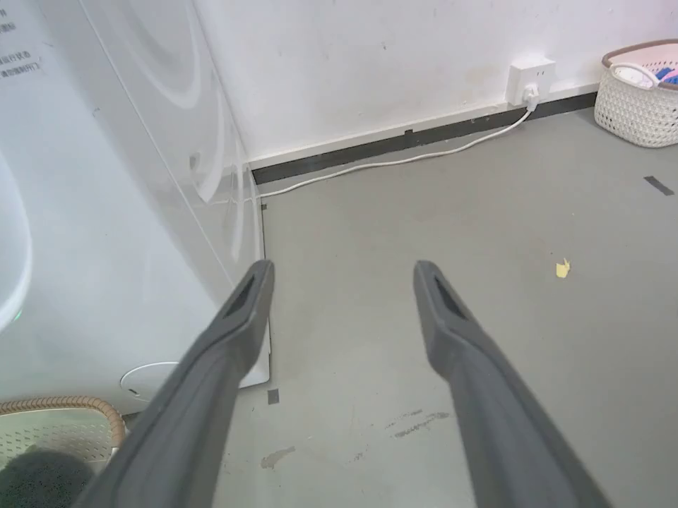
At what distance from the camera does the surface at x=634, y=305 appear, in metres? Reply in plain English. It's roughly 0.511 m from the lens.
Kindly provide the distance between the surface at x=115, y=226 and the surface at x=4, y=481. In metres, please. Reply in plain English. The distance is about 0.389 m.
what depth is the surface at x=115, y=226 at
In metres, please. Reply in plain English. 0.258 m from the camera.
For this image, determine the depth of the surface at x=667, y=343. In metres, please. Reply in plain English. The camera is 0.463 m from the surface at x=667, y=343.
